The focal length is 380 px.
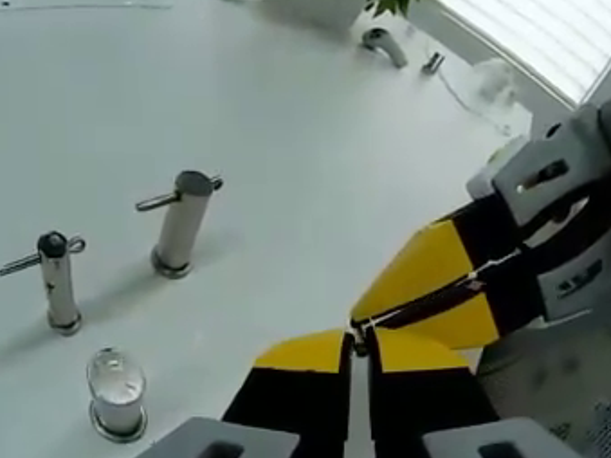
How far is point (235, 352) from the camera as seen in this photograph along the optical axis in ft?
0.664

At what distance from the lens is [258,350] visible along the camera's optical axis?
0.210m

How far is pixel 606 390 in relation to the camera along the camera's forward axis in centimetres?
19.6

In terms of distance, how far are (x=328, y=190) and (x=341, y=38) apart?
0.572 m

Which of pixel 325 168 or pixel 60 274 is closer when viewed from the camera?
pixel 60 274

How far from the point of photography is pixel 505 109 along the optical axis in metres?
1.212

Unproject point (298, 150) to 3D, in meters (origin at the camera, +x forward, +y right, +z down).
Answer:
(0.370, -0.007, -0.076)

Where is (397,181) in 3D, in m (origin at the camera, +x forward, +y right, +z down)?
(0.420, 0.104, -0.053)

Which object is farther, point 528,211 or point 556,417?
point 556,417

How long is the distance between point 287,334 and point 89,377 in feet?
0.450

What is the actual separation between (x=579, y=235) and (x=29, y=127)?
34.3 centimetres

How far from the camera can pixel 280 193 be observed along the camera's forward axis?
0.312 m

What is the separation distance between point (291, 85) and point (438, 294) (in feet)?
1.320

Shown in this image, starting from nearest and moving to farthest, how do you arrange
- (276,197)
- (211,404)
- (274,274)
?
(211,404)
(274,274)
(276,197)

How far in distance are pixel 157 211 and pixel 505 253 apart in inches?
8.12

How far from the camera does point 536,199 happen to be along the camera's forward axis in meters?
0.124

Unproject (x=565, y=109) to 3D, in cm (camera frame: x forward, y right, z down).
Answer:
(187.0, 159.2, -69.0)

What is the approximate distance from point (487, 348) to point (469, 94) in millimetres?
939

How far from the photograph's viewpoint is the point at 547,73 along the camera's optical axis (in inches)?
72.88

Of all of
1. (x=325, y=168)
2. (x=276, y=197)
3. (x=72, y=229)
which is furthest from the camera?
(x=325, y=168)

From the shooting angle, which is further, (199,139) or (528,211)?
(199,139)

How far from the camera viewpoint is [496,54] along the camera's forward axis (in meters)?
1.931

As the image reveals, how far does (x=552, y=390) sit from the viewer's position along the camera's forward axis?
23.2cm
